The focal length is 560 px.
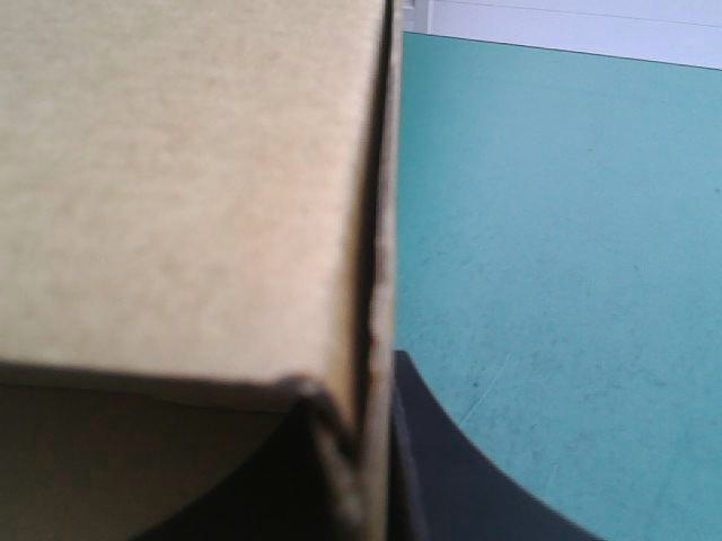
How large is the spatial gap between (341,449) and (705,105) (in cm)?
42.7

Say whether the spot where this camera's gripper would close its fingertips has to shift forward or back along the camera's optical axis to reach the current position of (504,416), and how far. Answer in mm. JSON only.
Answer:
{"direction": "forward", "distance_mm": 140}

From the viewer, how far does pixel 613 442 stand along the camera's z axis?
0.25 metres

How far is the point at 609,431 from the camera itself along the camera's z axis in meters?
0.26

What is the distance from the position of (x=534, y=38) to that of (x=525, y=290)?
271 mm

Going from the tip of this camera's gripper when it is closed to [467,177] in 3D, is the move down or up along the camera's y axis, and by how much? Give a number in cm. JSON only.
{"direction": "up", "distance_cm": 7.6}

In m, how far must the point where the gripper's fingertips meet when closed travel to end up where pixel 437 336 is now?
0.17

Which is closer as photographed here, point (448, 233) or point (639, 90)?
point (448, 233)

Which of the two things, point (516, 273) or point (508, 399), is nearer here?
point (508, 399)

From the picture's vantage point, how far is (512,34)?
486 millimetres

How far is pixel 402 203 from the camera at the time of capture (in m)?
0.35

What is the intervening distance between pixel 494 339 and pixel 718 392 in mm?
105

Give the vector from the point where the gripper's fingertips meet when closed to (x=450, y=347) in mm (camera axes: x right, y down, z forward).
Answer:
(46, 21, 164)

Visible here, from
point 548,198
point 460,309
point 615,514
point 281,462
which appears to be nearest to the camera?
point 281,462

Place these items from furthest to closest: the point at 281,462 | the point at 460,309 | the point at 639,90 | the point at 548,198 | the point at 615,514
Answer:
the point at 639,90
the point at 548,198
the point at 460,309
the point at 615,514
the point at 281,462

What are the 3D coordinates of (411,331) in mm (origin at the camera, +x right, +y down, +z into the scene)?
(27, 46, 293)

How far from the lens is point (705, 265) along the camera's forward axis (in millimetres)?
313

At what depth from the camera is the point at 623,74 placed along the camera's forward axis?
16.89 inches

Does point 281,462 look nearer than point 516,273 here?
Yes

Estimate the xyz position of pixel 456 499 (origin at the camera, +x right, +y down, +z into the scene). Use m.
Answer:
(0.012, 0.031, 0.068)

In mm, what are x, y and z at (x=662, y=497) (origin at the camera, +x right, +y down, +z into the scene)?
(129, 108, 238)

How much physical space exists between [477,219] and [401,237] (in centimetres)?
4.9

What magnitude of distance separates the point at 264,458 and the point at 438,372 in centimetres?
20.9

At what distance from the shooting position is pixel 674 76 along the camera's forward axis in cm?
42.6

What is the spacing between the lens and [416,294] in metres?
0.31

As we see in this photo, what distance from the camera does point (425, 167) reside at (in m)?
0.37
